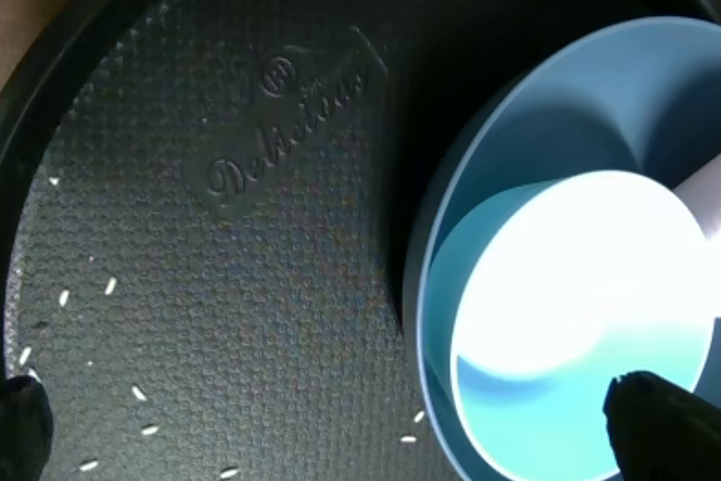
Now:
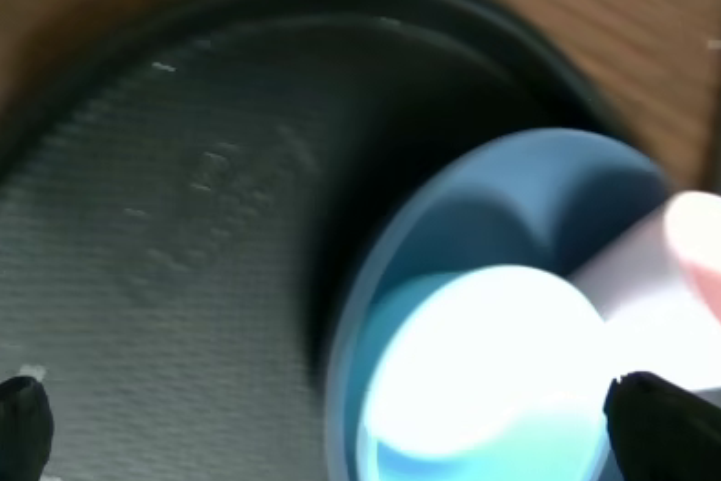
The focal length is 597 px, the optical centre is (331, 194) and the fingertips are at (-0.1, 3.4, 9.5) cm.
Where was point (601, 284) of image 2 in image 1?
[709, 192]
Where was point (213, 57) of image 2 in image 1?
out of view
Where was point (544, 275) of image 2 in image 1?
[646, 181]
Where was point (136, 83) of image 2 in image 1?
out of view
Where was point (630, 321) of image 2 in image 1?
out of view
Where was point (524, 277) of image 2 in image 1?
[622, 183]
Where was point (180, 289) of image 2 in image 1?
[253, 201]
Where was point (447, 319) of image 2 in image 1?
[534, 232]
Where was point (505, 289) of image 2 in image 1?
[602, 197]
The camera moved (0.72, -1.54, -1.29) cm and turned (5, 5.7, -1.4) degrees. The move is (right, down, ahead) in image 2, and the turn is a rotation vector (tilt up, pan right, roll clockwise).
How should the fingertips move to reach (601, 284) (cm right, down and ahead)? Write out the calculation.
Same point in image 1: (709, 192)
Lens distortion: small
With the camera's turn undone = (709, 192) rotated by (-5, -5.7, 1.4) degrees = (631, 251)
Shift in y = 251 - 284 = -33 px
Pixels from centre = 251 - 194 = 57 px
Depth = (focal length * move down - pixels from centre * move ahead) / shift = (597 * (-1.54) - 57 * (-1.29)) / (-33) = (-919.38 - (-73.53)) / (-33) = -845.85 / (-33) = 25.6 cm
Right of the camera = (x - centre x) * depth / focal length = (601 - 331) * 25.6 / 597 = 11.6 cm
Down from the camera = (y - centre y) * depth / focal length = (284 - 194) * 25.6 / 597 = 3.9 cm
From the fingertips = (right, down, depth) - fingertips = (11.6, 3.9, 25.6) - (-0.1, 3.4, 9.5) = (11.7, 0.5, 16.1) cm
Would the fingertips close on that exact spot? no
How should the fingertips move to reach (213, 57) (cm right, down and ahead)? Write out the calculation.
Same point in image 1: out of view, so can't triangulate
Depth by eye ≈ 22.1 cm
Right of the camera = (x - centre x) * depth / focal length = (213 - 331) * 22.1 / 597 = -4.4 cm
Down from the camera = (y - centre y) * depth / focal length = (57 - 194) * 22.1 / 597 = -5.1 cm
From the fingertips = (right, down, depth) - fingertips = (-4.4, -5.1, 22.1) - (-0.1, 3.4, 9.5) = (-4.3, -8.5, 12.6) cm
Would the fingertips close on that exact spot? no
